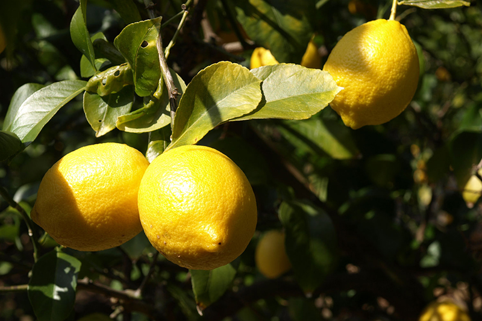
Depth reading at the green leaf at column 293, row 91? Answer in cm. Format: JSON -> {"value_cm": 36.5}
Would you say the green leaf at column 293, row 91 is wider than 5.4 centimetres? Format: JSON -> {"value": false}
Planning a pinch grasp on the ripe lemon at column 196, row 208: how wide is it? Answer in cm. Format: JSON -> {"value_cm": 7.1}
